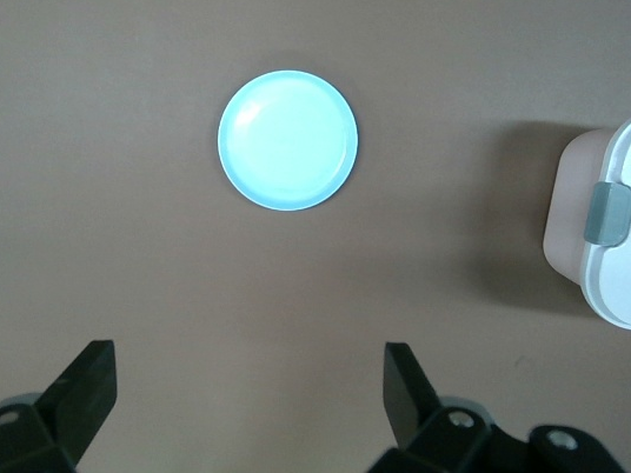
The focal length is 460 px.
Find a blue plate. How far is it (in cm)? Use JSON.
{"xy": [289, 132], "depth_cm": 61.6}
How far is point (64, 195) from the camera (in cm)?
64.8
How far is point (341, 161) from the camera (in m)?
0.613
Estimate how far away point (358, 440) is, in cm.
67.1
